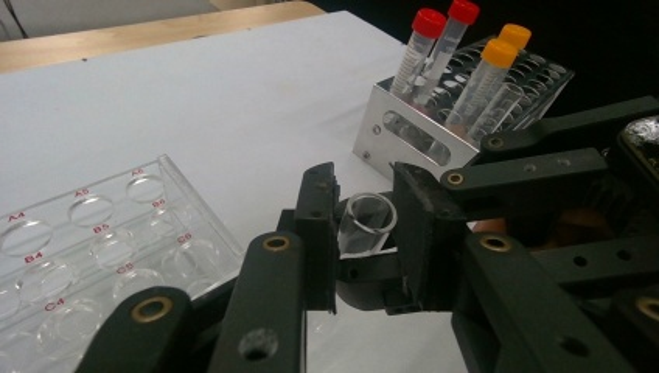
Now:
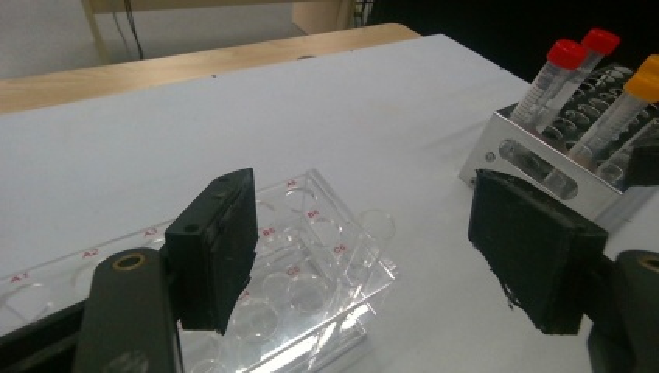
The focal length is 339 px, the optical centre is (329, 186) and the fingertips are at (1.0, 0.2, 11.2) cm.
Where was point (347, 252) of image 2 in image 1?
[193, 241]
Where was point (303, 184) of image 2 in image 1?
[153, 171]
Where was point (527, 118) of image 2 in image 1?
[404, 89]
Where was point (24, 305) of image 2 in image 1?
out of view
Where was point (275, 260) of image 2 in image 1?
[107, 259]
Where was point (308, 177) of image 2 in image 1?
[160, 164]
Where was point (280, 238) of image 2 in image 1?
[116, 234]
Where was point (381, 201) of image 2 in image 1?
[270, 183]
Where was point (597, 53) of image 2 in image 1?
[462, 23]
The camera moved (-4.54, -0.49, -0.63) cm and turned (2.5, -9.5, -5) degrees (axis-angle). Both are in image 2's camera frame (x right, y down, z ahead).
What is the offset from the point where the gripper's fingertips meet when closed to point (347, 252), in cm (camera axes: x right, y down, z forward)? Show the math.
In image 1: (193, 241)
Lens distortion: small
With the camera's turn undone = (193, 241) rotated by (-2.5, 9.5, 5) degrees = (249, 244)
Disparity in x = 249 − 347 = -98 px
Pixels from centre = 249 − 329 = -80 px
Depth = (focal length × move right − pixels from centre × move ahead) ÷ disparity = (339 × (-4.54) − (-80) × (-0.63)) ÷ (-98) = (-1539.06 − 50.4) ÷ (-98) = -1589.46 ÷ (-98) = 16.2 cm
Right of the camera = (x − centre x) × depth ÷ focal length = (347 − 329) × 16.2 ÷ 339 = 0.9 cm
Down from the camera = (y − centre y) × depth ÷ focal length = (252 − 186) × 16.2 ÷ 339 = 3.2 cm
Offset = (right, down, depth) − fingertips = (0.9, 3.2, 16.2) − (1.0, 0.2, 11.2) = (-0.1, 3.0, 5.0) cm
Would closing now pinch that exact spot? no
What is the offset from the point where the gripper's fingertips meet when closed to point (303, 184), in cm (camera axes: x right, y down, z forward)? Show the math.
In image 1: (153, 171)
Lens distortion: small
With the camera's turn undone = (153, 171) rotated by (-2.5, 9.5, 5) degrees = (221, 174)
Disparity in x = 221 − 303 = -82 px
Pixels from centre = 221 − 329 = -108 px
Depth = (focal length × move right − pixels from centre × move ahead) ÷ disparity = (339 × (-4.54) − (-108) × (-0.63)) ÷ (-82) = (-1539.06 − 68.04) ÷ (-82) = -1607.1 ÷ (-82) = 19.6 cm
Right of the camera = (x − centre x) × depth ÷ focal length = (303 − 329) × 19.6 ÷ 339 = -1.5 cm
Down from the camera = (y − centre y) × depth ÷ focal length = (184 − 186) × 19.6 ÷ 339 = -0.1 cm
Offset = (right, down, depth) − fingertips = (-1.5, -0.1, 19.6) − (1.0, 0.2, 11.2) = (-2.5, -0.3, 8.4) cm
Would closing now pinch that exact spot? no
